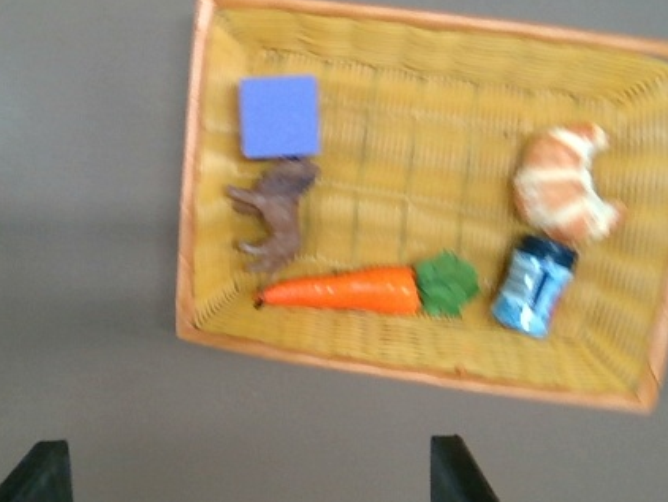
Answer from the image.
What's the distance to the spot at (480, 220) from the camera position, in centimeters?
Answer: 54.3 centimeters
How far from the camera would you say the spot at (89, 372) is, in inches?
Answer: 22.4 inches
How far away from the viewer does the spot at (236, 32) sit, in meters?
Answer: 0.488 meters
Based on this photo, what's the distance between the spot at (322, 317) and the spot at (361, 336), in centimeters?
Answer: 3.8 centimeters
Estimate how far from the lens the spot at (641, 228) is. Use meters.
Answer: 0.515 meters
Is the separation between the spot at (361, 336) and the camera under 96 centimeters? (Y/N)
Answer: Y
